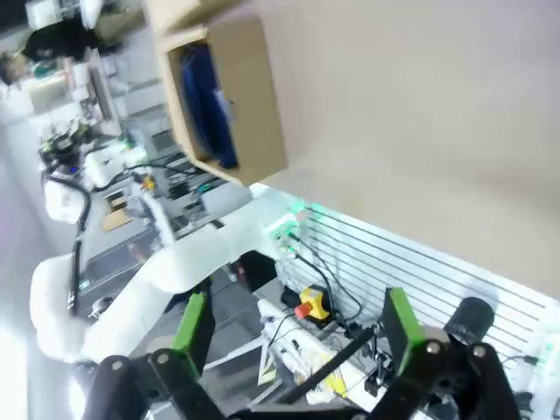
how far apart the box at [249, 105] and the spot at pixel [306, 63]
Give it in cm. 10.3 cm.
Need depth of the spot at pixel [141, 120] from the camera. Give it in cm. 197.0 cm.
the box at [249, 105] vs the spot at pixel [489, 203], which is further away The box at [249, 105].
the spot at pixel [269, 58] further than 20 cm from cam Yes.
